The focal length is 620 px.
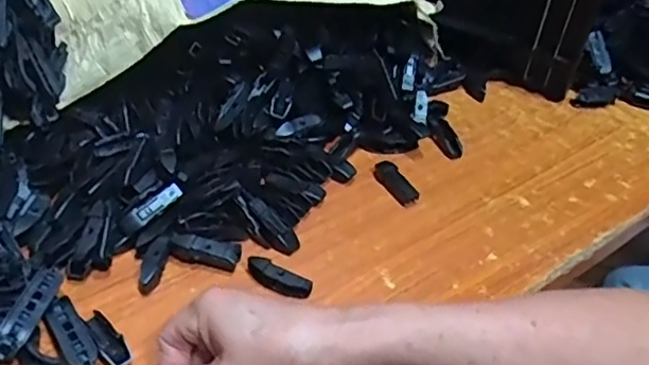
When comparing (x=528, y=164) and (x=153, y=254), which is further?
(x=528, y=164)

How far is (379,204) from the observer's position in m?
0.54

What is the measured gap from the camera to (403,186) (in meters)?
0.55

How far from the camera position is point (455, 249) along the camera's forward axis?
50.6cm

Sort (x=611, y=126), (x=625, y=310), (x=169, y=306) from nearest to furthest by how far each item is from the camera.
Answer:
(x=625, y=310)
(x=169, y=306)
(x=611, y=126)

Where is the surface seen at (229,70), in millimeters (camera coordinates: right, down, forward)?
(-85, -100, 554)

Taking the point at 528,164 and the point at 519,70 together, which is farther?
the point at 519,70

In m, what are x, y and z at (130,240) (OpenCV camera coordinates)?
(-0.149, 0.045, 0.479)

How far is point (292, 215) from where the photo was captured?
1.683 feet

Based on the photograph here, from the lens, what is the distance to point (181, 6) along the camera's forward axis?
518 mm

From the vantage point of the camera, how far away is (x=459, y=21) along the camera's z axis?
0.68 meters

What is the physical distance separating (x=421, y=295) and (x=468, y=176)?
0.477 feet

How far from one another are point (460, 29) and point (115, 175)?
0.40 m

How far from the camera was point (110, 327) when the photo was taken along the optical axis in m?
0.42

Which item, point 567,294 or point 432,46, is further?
point 432,46

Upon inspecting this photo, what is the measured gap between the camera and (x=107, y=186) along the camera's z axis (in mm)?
488

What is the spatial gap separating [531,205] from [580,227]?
0.04m

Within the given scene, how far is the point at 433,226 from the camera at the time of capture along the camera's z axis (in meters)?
0.53

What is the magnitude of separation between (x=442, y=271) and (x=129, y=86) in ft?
1.03

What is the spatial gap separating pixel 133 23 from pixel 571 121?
43.9 centimetres

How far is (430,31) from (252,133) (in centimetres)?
22.3

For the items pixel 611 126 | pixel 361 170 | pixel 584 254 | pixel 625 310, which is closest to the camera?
pixel 625 310

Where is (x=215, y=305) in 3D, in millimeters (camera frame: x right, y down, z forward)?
(-63, 71, 359)
